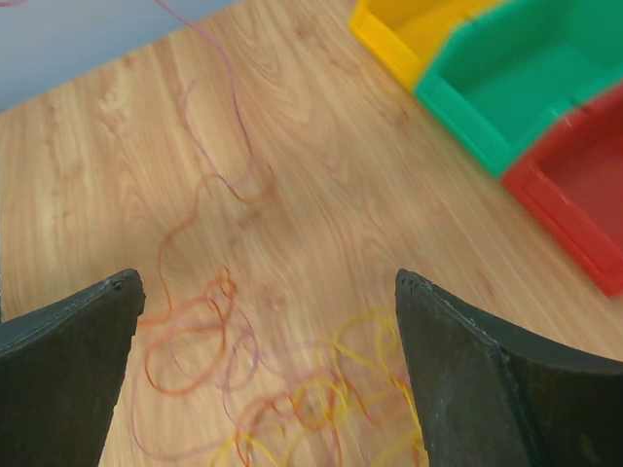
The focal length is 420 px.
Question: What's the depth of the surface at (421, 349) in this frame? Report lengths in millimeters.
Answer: 121 millimeters.

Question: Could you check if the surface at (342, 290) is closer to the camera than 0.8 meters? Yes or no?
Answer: Yes

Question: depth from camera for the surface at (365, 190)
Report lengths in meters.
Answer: Roughly 0.409 meters.

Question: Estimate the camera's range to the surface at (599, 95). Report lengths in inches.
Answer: Roughly 12.6 inches.

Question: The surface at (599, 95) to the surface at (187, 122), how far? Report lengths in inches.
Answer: I get 15.5 inches.

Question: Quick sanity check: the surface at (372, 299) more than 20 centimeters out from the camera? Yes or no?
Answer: Yes

